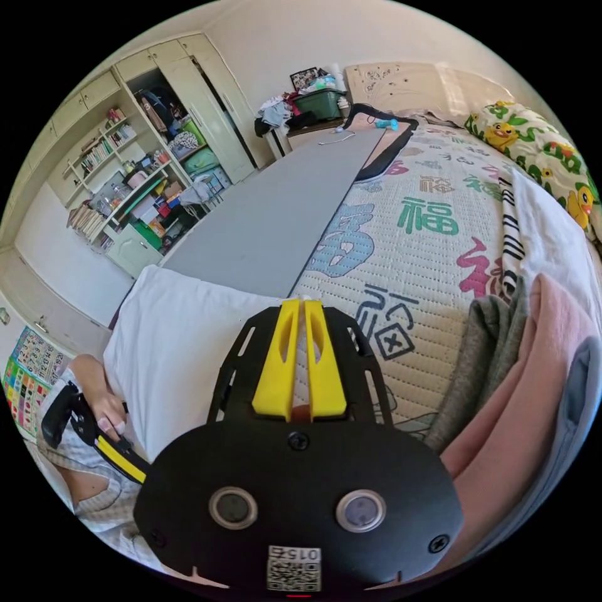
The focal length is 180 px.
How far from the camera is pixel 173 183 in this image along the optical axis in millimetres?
1439

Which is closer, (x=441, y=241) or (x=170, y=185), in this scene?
(x=441, y=241)

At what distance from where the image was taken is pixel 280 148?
1501mm

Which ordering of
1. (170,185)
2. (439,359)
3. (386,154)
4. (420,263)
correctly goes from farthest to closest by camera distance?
(170,185) > (386,154) > (420,263) > (439,359)

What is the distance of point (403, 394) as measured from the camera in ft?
0.425

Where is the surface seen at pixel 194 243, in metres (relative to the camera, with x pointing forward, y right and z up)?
(0.409, -0.286, 0.164)

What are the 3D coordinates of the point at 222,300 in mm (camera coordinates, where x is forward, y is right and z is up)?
(244, -115, 7)

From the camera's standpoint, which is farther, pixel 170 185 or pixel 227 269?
pixel 170 185

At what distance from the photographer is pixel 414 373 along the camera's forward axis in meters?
0.134

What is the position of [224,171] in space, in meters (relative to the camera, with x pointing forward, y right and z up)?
(1.813, -0.997, 1.748)

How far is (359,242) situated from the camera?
232 millimetres

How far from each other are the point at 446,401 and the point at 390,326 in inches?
3.56

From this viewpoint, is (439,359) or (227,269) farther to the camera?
(227,269)

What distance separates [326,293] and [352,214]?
16.5 cm

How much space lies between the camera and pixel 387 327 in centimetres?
16.4

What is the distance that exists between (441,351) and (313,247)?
0.684 ft

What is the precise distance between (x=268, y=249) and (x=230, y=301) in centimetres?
10.6

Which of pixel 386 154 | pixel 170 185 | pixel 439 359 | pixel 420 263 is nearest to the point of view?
pixel 439 359

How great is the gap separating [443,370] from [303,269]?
7.92 inches

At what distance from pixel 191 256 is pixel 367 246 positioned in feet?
1.266

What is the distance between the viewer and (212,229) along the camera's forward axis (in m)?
0.415

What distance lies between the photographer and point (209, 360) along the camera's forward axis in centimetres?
19.6

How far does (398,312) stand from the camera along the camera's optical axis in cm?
16.7
